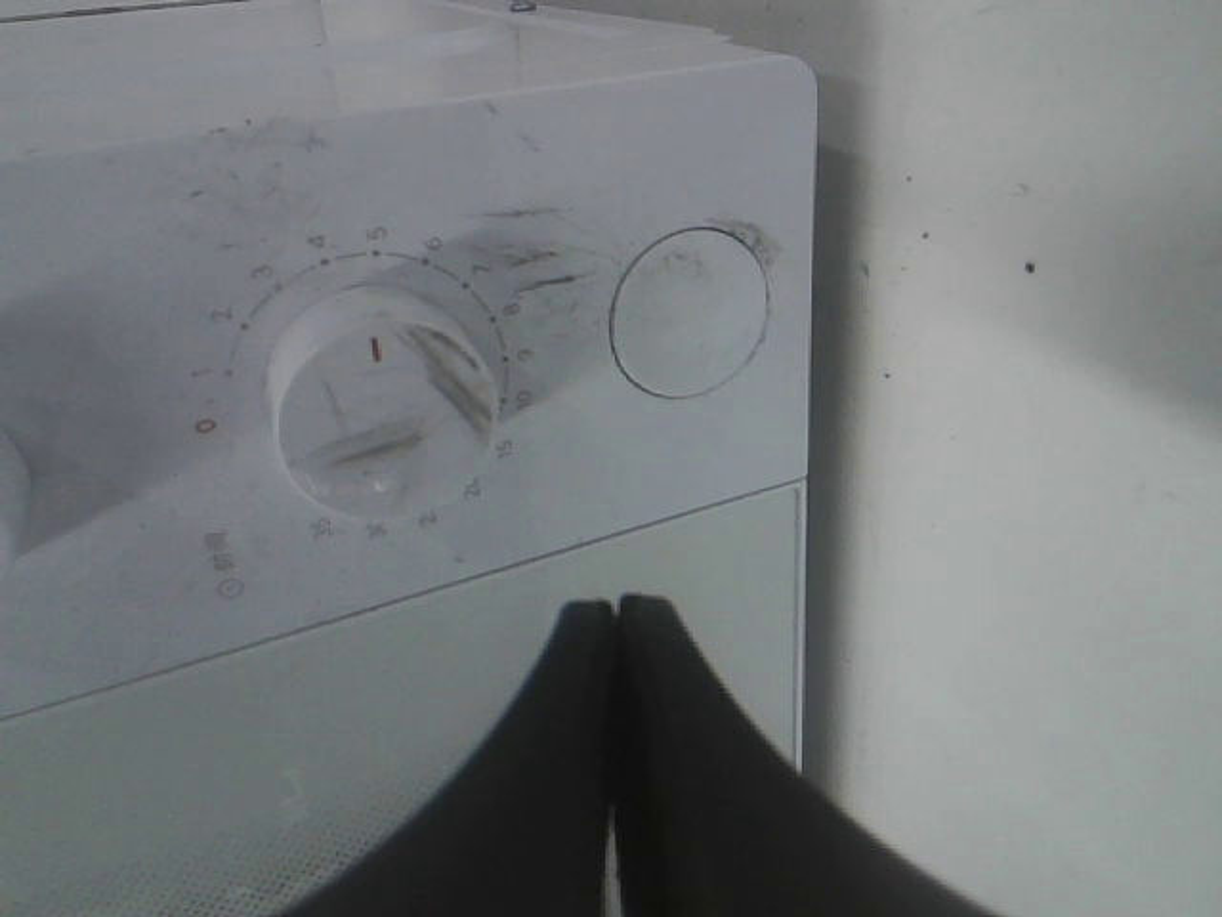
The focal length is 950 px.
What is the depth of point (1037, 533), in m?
0.181
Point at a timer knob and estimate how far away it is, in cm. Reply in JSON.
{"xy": [377, 409], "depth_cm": 15.5}
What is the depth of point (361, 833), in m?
0.212
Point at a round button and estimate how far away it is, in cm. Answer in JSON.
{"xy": [692, 312], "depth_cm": 19.0}
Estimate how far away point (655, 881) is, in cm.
7.3
